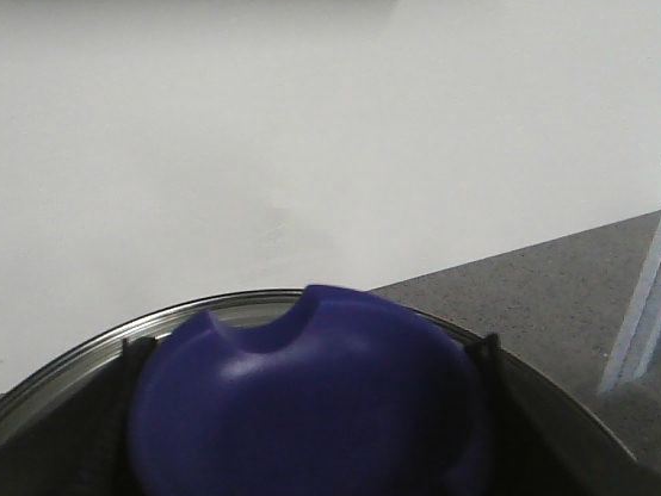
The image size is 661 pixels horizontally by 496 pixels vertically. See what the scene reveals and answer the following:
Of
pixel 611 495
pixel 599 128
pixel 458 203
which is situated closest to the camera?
pixel 611 495

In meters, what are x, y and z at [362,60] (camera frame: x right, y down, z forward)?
(0.022, -0.133, 0.409)

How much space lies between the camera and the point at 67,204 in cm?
35.7

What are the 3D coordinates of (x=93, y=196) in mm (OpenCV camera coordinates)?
(-147, -32, 362)

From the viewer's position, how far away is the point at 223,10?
0.35 meters

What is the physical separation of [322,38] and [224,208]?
13.4cm

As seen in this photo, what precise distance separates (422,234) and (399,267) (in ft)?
0.12

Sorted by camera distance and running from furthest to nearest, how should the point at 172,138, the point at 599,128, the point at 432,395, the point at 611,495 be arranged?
the point at 599,128 > the point at 172,138 > the point at 432,395 > the point at 611,495

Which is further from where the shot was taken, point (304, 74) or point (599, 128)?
point (599, 128)

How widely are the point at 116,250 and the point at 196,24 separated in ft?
0.51

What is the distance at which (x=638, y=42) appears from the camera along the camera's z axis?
53.5 cm

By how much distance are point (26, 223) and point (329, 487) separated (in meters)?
0.32

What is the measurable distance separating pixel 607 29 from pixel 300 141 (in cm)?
30.0

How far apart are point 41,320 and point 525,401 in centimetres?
37.1

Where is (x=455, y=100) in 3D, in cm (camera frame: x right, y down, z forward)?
(9.9, -11.7, 46.5)

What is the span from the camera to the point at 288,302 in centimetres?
20.7

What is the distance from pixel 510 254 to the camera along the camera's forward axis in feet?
1.91

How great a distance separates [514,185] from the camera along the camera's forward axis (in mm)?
547

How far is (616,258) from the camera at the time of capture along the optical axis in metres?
0.59

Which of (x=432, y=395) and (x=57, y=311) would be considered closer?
(x=432, y=395)

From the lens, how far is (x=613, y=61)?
531mm

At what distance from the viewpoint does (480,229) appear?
1.818ft

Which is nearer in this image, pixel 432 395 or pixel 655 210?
pixel 432 395
